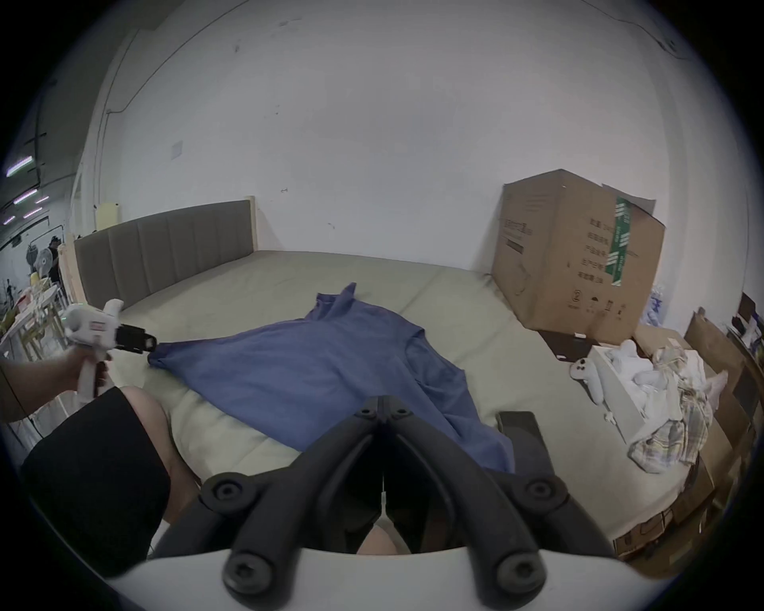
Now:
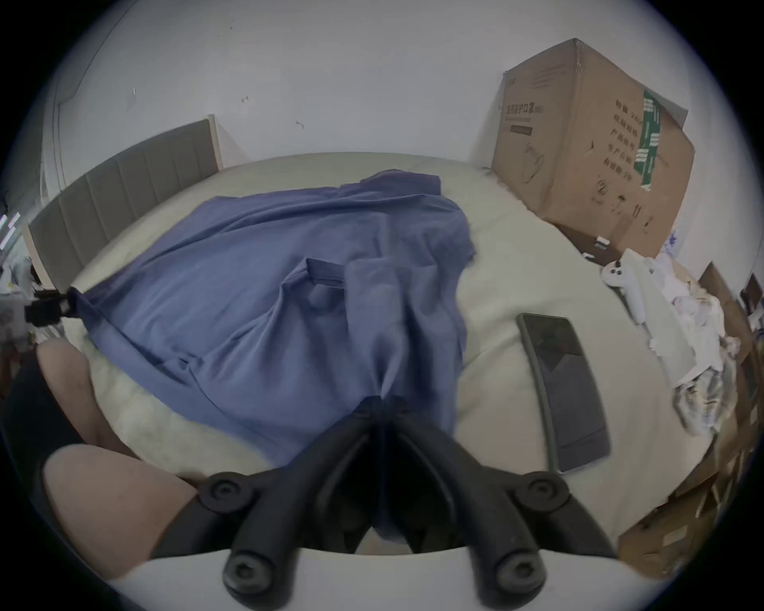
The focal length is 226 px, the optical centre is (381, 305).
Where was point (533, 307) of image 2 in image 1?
[508, 406]
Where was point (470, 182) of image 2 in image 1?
[473, 297]
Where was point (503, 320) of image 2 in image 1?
[486, 416]
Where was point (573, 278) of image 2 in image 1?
[542, 380]
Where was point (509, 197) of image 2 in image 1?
[503, 309]
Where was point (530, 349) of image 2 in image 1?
[503, 434]
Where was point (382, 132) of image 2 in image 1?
[401, 241]
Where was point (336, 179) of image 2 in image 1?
[371, 297]
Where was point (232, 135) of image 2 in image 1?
[268, 220]
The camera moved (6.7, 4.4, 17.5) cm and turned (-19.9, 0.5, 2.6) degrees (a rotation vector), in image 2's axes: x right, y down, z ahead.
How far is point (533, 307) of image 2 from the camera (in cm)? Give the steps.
Match in image 1: (508, 406)
Lens distortion: too large to triangulate
Depth by eye ~ 21.2 cm
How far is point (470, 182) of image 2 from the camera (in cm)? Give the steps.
Match in image 1: (473, 297)
Lens distortion: too large to triangulate
Depth by eye ~ 56.4 cm
